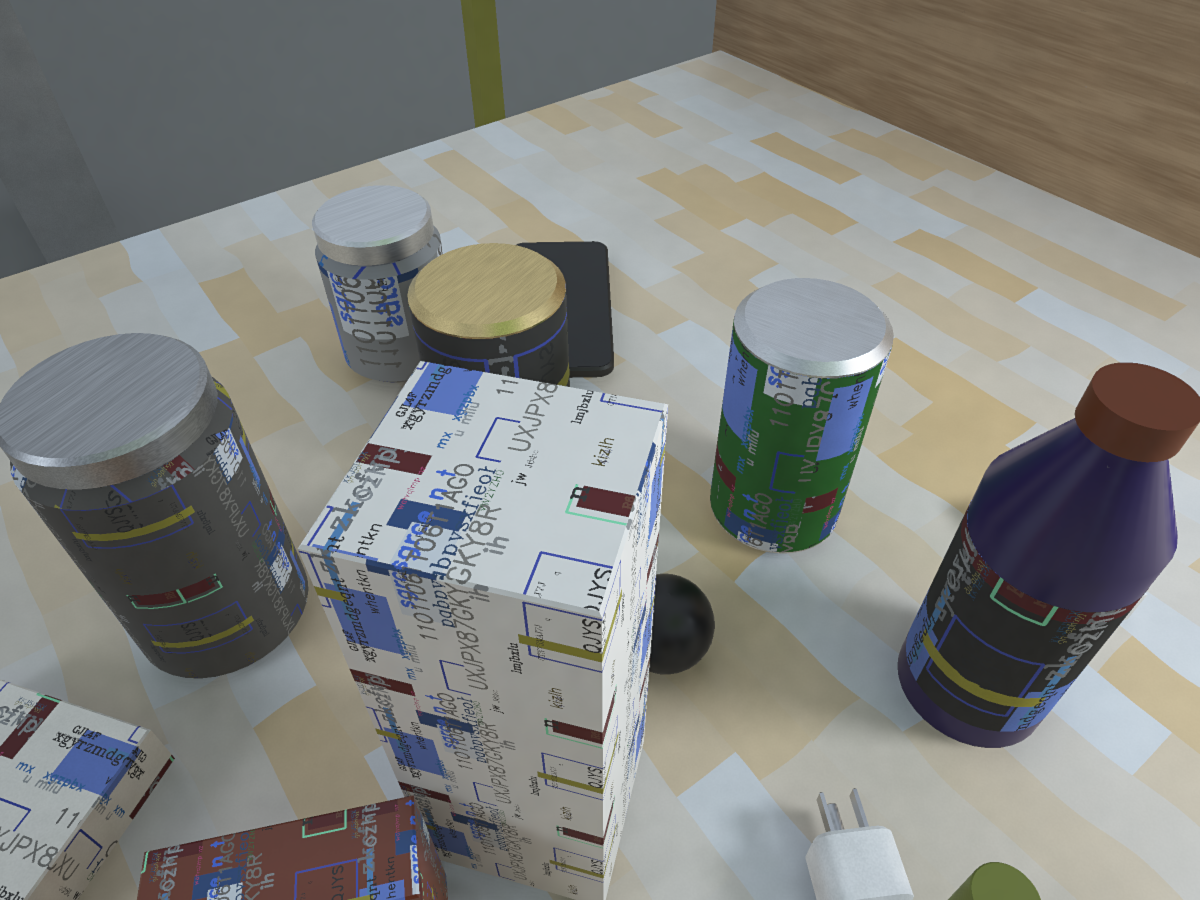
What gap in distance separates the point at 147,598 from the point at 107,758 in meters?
0.06

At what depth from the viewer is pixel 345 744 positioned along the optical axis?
34.6 cm

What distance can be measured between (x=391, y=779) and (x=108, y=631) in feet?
0.52

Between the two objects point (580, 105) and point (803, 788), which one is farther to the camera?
point (580, 105)

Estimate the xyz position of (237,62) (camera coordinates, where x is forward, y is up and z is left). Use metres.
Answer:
(2.566, 1.195, 1.118)

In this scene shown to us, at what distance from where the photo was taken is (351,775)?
1.104ft

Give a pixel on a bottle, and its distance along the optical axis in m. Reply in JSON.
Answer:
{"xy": [1050, 559], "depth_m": 0.264}

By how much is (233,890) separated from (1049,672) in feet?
0.91

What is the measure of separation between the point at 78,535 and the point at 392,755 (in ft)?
0.46

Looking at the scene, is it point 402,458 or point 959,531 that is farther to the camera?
point 959,531

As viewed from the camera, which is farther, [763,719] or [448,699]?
[763,719]

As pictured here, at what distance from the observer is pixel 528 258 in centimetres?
40.1

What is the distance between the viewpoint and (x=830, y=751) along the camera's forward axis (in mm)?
343

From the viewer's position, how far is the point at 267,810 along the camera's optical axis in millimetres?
327

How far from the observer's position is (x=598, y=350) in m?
0.51

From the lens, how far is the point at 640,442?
200 mm

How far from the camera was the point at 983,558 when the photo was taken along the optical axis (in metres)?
0.29

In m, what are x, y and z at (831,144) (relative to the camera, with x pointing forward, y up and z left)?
(0.723, 0.266, -0.201)

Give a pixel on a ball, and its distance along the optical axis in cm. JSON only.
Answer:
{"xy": [679, 625], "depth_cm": 34.0}
